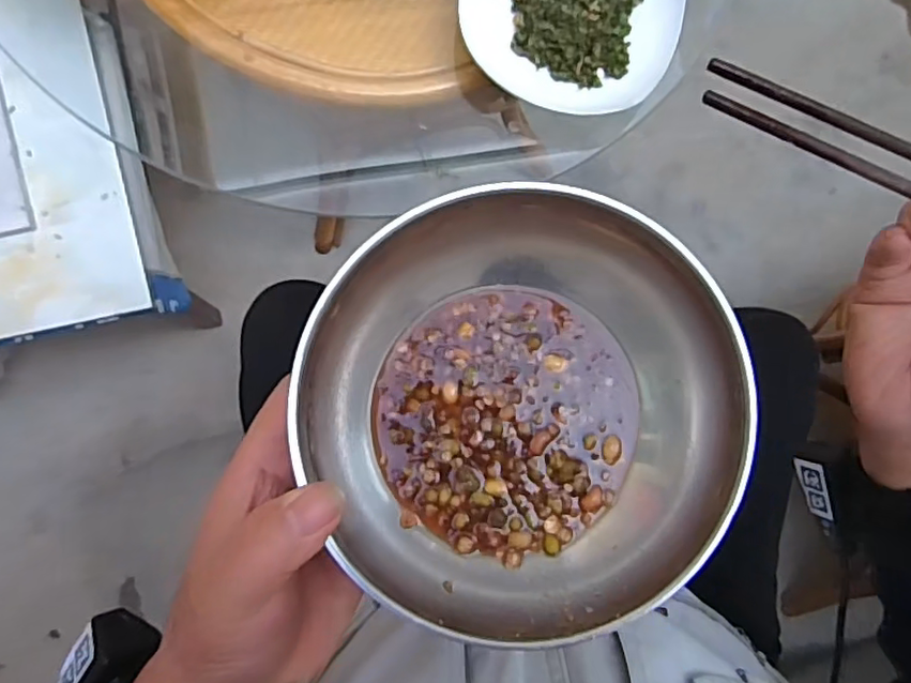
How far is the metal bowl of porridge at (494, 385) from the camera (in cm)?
26.6
